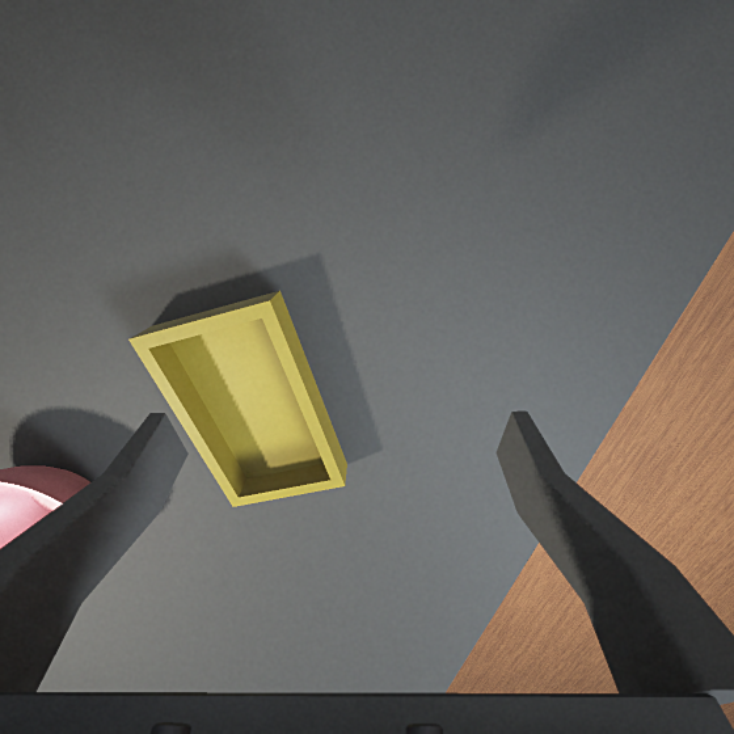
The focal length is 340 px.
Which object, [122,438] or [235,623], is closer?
[122,438]

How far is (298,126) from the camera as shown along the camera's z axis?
0.154m

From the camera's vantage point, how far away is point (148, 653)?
36.8 cm

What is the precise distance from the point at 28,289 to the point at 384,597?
0.349m

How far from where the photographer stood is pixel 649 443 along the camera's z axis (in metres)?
1.310

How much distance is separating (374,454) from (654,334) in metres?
0.182

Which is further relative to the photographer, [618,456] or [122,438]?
[618,456]

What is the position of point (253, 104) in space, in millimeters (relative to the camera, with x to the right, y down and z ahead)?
(-50, -116, 151)

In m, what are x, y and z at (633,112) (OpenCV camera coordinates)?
(0.116, -0.111, 0.149)

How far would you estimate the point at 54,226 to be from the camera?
175mm

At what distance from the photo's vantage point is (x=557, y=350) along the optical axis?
200mm

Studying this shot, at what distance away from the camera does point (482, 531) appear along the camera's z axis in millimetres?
270

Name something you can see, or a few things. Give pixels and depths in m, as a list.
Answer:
- tray [247, 399]: 0.216 m

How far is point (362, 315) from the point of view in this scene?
19.3cm

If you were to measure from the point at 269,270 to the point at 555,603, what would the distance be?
2301 millimetres

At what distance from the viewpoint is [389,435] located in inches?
9.07

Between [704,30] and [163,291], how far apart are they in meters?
0.270

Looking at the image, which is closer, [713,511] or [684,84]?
[684,84]
